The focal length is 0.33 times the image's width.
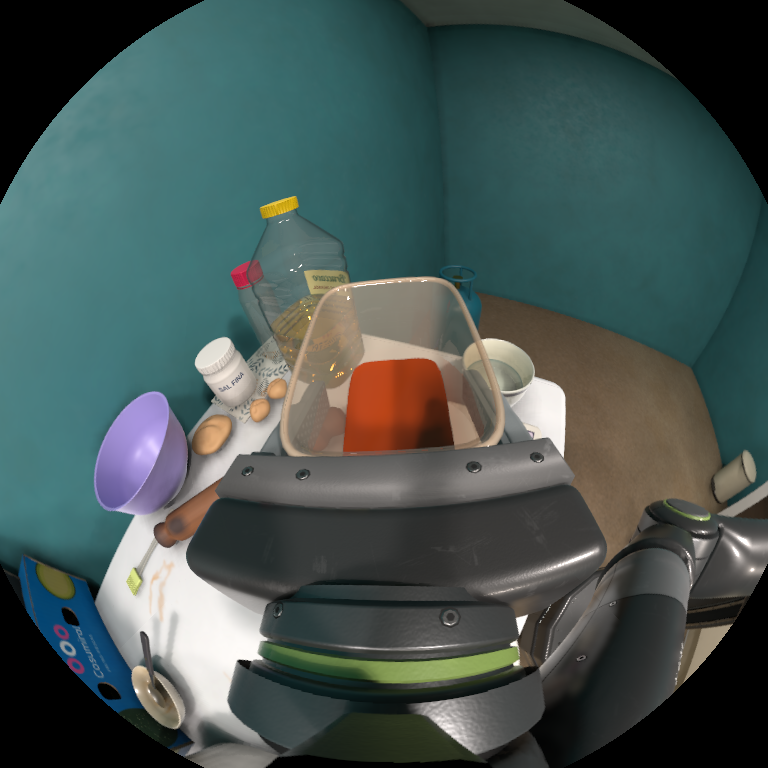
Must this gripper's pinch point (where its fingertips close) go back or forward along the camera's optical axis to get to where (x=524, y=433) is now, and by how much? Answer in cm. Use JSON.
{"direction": "back", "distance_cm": 7.0}

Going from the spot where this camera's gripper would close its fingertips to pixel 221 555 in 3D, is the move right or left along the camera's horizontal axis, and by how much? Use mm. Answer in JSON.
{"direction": "left", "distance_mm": 46}

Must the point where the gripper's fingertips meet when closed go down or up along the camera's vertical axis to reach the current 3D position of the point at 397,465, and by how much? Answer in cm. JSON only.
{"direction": "down", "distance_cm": 2.1}

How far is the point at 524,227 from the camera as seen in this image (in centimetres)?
153.4

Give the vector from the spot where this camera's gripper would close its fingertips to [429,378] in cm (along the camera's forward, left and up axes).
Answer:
(3.9, -3.0, 0.8)

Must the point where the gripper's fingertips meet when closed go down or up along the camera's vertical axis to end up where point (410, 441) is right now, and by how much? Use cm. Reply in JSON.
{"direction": "down", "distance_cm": 3.6}

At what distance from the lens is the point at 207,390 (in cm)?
51.0

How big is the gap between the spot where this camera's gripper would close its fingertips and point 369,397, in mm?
38

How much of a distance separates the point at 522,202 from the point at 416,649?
2.23m

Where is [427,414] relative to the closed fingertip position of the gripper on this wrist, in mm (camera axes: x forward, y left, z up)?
(18, -25, -19)

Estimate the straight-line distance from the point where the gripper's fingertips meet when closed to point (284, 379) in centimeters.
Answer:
35.3

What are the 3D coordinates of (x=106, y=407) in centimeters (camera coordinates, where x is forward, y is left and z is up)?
(27.4, 52.4, -4.4)

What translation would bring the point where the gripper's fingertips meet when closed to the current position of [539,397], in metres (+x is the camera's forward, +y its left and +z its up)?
(0.205, -0.250, -0.019)

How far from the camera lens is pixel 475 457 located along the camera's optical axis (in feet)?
0.23

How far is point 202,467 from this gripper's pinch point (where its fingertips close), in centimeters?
39.1

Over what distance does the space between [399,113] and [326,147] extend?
2.251 ft

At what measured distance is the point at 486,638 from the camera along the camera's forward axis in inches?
0.99

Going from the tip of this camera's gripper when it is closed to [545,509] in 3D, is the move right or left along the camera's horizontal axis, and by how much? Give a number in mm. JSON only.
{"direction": "right", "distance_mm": 33}

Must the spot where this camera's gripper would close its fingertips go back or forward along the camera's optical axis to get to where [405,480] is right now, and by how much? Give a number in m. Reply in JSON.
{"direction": "back", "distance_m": 0.097}

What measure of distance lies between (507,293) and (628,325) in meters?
1.26
